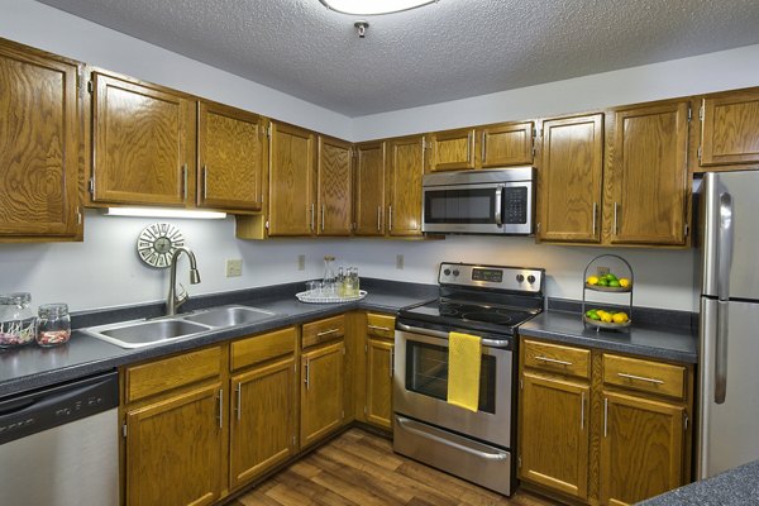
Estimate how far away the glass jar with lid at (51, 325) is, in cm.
174.8
